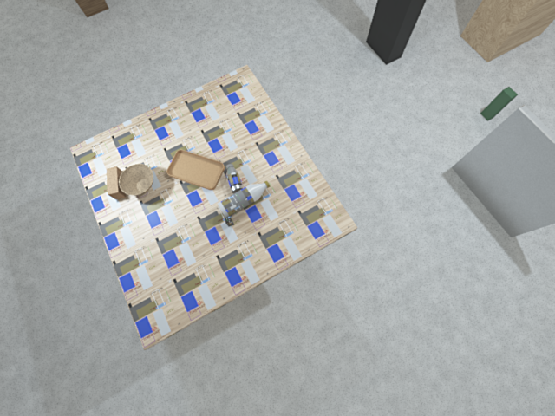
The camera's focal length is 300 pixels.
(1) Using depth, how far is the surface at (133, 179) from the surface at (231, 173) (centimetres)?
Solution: 42.5 cm
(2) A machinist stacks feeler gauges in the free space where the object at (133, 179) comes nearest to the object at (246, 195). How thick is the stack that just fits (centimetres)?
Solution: 27.8 cm
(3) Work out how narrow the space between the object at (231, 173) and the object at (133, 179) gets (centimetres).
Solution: 29.2 cm
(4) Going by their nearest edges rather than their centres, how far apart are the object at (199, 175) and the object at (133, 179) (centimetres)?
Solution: 6.0 cm
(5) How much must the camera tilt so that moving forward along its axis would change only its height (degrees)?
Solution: 19 deg
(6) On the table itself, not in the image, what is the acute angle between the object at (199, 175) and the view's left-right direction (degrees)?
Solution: 20 deg
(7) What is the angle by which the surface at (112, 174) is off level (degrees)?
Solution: 2 deg
